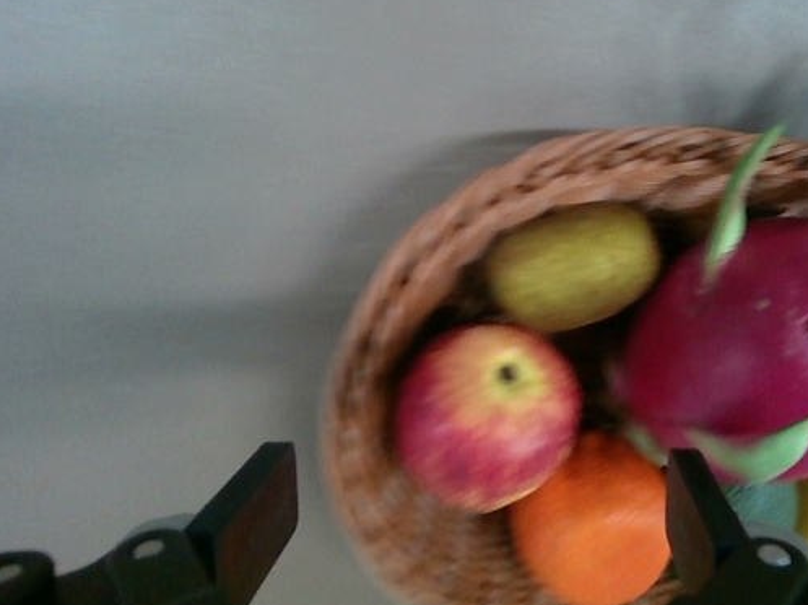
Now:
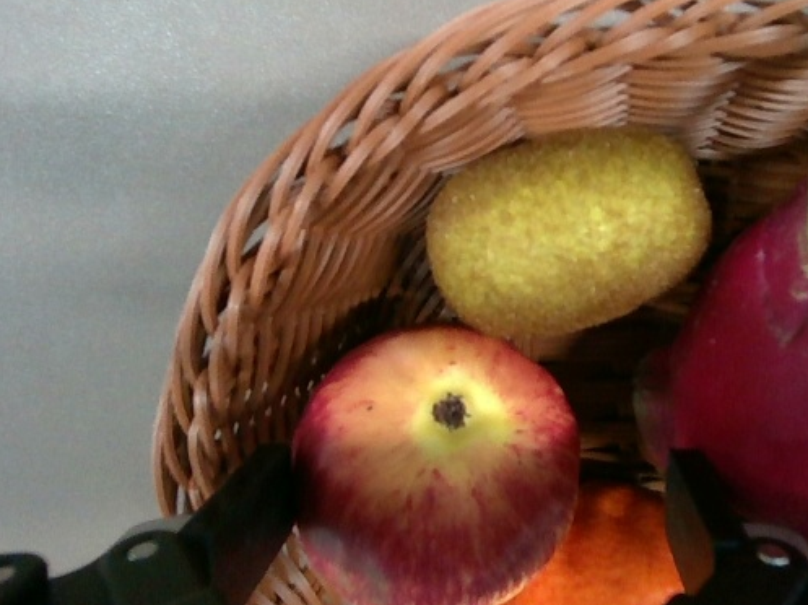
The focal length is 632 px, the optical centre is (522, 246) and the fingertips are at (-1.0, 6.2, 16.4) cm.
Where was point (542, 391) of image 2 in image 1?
[560, 367]
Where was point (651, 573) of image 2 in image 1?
[620, 476]
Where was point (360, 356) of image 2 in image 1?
[451, 337]
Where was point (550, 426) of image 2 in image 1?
[565, 388]
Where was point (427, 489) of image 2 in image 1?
[490, 417]
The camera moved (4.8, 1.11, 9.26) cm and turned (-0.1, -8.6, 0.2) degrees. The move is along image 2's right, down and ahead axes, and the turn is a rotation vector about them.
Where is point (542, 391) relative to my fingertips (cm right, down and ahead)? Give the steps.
In image 1: (560, 367)
Lens distortion: small
With the camera's turn undone = (560, 367) rotated by (0.1, 8.6, -0.2) degrees = (657, 368)
Parallax in x = 657 - 542 = 115 px
Pixels from centre = 657 - 522 = 135 px
Depth = (focal length × move right - pixels from centre × move ahead) / parallax = (632 × 4.8 - 135 × 9.26) / 115 = (3033.6 - 1250.1) / 115 = 1783.5 / 115 = 15.5 cm
Right of the camera = (x - centre x) × depth / focal length = (542 - 522) × 15.5 / 632 = 0.5 cm
Down from the camera = (y - centre y) × depth / focal length = (391 - 246) × 15.5 / 632 = 3.6 cm
Offset = (right, down, depth) - fingertips = (0.5, 3.6, 15.5) - (-1.0, 6.2, 16.4) = (1.5, -2.6, -0.9) cm
Would closing now pinch that exact spot? no
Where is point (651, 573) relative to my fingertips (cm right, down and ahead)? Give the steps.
In image 1: (620, 476)
Lens distortion: small
With the camera's turn undone = (620, 476) rotated by (0.1, 8.6, -0.2) degrees = (721, 482)
Parallax in y = 482 - 573 = -91 px
Pixels from centre = 482 - 246 = 236 px
Depth = (focal length × move down - pixels from centre × move ahead) / parallax = (632 × 1.11 - 236 × 9.26) / (-91) = (701.52 - 2185.36) / (-91) = -1483.84 / (-91) = 16.3 cm
Right of the camera = (x - centre x) × depth / focal length = (651 - 522) × 16.3 / 632 = 3.3 cm
Down from the camera = (y - centre y) × depth / focal length = (573 - 246) × 16.3 / 632 = 8.4 cm
Offset = (right, down, depth) - fingertips = (3.3, 8.4, 16.3) - (-1.0, 6.2, 16.4) = (4.3, 2.2, -0.1) cm
Would closing now pinch that exact spot? no
